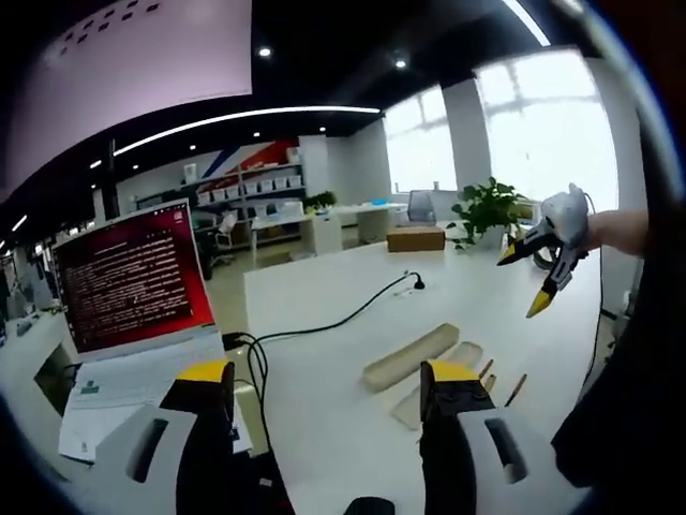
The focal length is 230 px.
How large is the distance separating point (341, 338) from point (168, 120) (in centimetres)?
440.3

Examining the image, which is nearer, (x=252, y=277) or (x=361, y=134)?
(x=252, y=277)

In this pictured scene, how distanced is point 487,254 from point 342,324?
2.310ft

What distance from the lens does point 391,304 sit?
613 millimetres

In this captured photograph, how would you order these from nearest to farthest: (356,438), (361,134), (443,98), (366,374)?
(356,438), (366,374), (443,98), (361,134)

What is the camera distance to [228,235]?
14.670 ft

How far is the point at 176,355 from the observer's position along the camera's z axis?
0.961 feet

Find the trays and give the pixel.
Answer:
(408, 355)

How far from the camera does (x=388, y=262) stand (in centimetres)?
91.8

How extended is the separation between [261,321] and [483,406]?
640mm

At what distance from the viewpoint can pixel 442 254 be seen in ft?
2.985

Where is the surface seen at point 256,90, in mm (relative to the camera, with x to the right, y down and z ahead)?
(-1302, -2726, 2735)

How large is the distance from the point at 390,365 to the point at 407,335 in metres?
0.108

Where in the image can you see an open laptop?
[135,279]

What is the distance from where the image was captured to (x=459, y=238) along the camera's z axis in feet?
3.445

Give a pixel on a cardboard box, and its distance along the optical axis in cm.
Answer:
(416,239), 103.8 cm

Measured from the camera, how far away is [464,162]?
8.171 feet

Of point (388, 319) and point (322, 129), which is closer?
point (388, 319)

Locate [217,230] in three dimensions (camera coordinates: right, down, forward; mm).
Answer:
(-2569, -659, 4345)

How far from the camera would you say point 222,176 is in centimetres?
437.7
